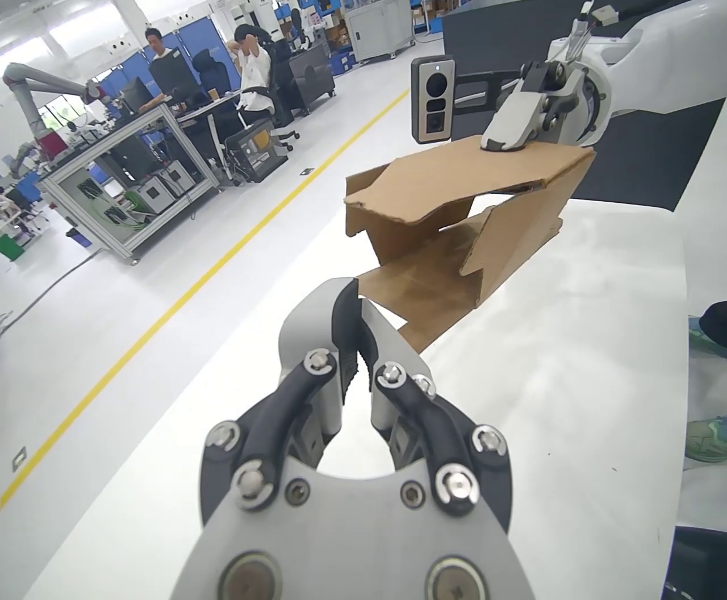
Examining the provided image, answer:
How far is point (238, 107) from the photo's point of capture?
267.0 cm

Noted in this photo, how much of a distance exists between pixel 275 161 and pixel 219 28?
16.035 ft

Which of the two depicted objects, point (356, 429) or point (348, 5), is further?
point (348, 5)

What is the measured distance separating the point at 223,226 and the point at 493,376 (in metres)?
2.462

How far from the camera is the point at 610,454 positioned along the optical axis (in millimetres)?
231

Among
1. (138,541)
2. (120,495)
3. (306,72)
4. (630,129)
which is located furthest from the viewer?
(306,72)

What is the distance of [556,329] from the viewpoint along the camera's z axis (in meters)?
0.319

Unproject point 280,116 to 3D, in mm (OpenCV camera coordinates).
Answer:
(-908, -2300, 3270)

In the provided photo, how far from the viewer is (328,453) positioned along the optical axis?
0.317 metres

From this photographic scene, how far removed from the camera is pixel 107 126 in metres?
2.319

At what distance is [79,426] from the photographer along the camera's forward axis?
139.6 centimetres

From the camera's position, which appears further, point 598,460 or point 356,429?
point 356,429

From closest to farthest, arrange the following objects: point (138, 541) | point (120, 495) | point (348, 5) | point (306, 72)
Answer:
point (138, 541) → point (120, 495) → point (306, 72) → point (348, 5)

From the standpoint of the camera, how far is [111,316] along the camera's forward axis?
1979mm

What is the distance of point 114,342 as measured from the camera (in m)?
1.760

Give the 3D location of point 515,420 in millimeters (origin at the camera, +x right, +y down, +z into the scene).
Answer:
(168, 123, 276)

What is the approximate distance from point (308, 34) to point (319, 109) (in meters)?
1.503

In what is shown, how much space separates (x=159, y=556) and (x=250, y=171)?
2926mm

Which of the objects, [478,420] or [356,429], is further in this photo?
[356,429]

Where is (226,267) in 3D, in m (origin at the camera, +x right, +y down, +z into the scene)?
(-0.886, -0.244, 1.873)

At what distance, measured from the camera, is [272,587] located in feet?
0.154

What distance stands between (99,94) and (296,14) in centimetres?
292.0

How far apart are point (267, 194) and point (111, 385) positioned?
1.850m
